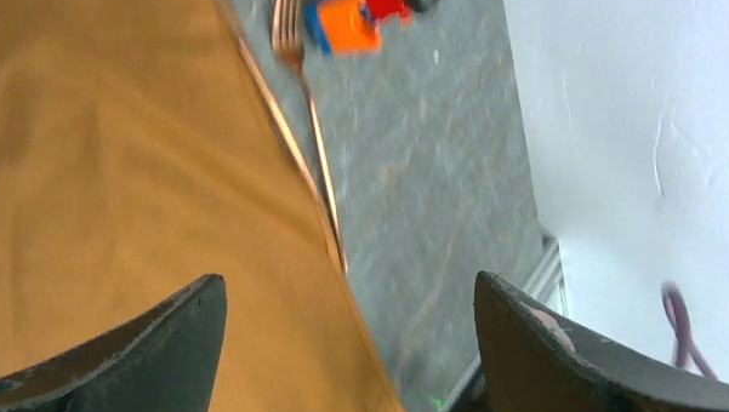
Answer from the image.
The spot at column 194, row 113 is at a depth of 11.7 inches.
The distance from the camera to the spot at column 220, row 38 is 12.0 inches.
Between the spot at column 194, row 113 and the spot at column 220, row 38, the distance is 1.9 inches.
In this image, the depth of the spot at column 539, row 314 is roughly 4.2 inches.
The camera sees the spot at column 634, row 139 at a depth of 24.0 inches.
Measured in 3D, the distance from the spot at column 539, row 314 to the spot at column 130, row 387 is 3.1 inches.
